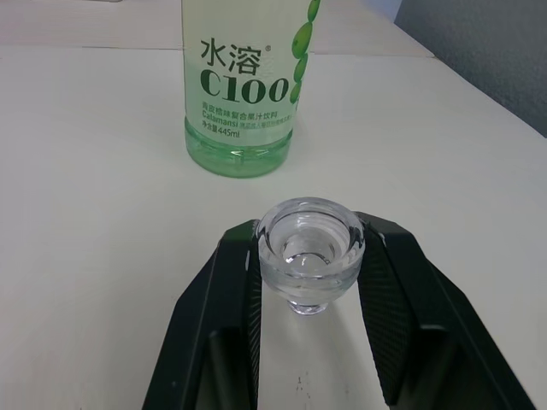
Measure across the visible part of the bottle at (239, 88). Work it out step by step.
Physical size ≈ 5.7 cm
Endpoints: (185, 88), (300, 88)
Size in pixels = 300 − 185 = 115 px
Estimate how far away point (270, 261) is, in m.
0.08
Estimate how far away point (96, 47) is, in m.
0.26
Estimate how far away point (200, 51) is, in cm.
14.2
